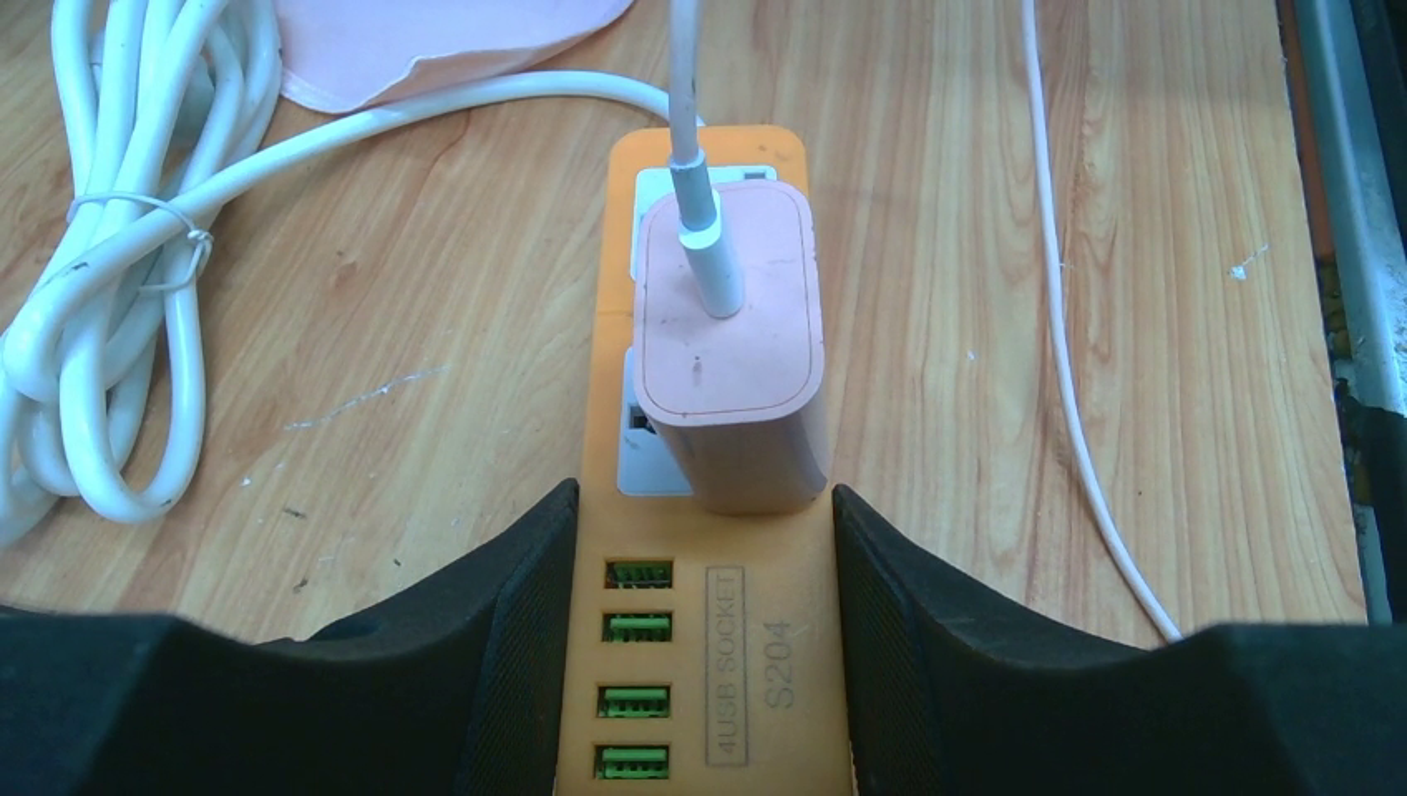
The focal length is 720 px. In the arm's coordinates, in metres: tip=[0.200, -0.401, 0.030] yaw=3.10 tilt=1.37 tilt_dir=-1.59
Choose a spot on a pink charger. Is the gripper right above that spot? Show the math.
Pink charger: pixel (730, 372)
Spot straight below the gripper: (712, 494)
Gap right in the picture ≈ 0.007 m
Gap up in the picture ≈ -0.005 m, ignoring height (the point only appears above the landing spot because of the viewpoint)
Picture right, in the arm's axes = (cos(yaw), sin(yaw)) = (cos(3.10), sin(3.10)) = (-0.999, 0.042)
Picture up, in the arm's axes = (-sin(yaw), cos(yaw)) = (-0.042, -0.999)
Move = gap right × picture right + gap up × picture up = 0.007 × (-0.999, 0.042) + (-0.005) × (-0.042, -0.999) = (-0.007, 0.005) m
Target = tip + move = (0.200, -0.401) + (-0.007, 0.005) = (0.193, -0.396) m
Length of the move = √((-0.007)² + 0.005²) = 0.009 m
Lined up (within 0.02 m)? 0.009 < 0.02, so yes
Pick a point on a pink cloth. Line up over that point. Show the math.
Pink cloth: pixel (374, 50)
Spot straight below the gripper: (712, 494)
Gap right in the picture ≈ -0.119 m
Gap up in the picture ≈ 0.161 m
Picture right, in the arm's axes = (cos(yaw), sin(yaw)) = (cos(3.10), sin(3.10)) = (-0.999, 0.042)
Picture up, in the arm's axes = (-sin(yaw), cos(yaw)) = (-0.042, -0.999)
Move = gap right × picture right + gap up × picture up = -0.119 × (-0.999, 0.042) + 0.161 × (-0.042, -0.999) = (0.112, -0.166) m
Target = tip + move = (0.200, -0.401) + (0.112, -0.166) = (0.312, -0.567) m
Length of the move = √(0.112² + (-0.166)²) = 0.200 m
Lined up already (within 0.02 m)? 0.200 ≥ 0.02, so no
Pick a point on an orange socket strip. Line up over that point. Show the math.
Orange socket strip: pixel (749, 737)
Spot straight below the gripper: (712, 494)
Gap right in the picture ≈ 0.008 m
Gap up in the picture ≈ -0.047 m
Picture right, in the arm's axes = (cos(yaw), sin(yaw)) = (cos(3.10), sin(3.10)) = (-0.999, 0.042)
Picture up, in the arm's axes = (-sin(yaw), cos(yaw)) = (-0.042, -0.999)
Move = gap right × picture right + gap up × picture up = 0.008 × (-0.999, 0.042) + (-0.047) × (-0.042, -0.999) = (-0.006, 0.047) m
Target = tip + move = (0.200, -0.401) + (-0.006, 0.047) = (0.194, -0.354) m
Length of the move = √((-0.006)² + 0.047²) = 0.047 m
Lined up already (within 0.02 m)? 0.047 ≥ 0.02, so no
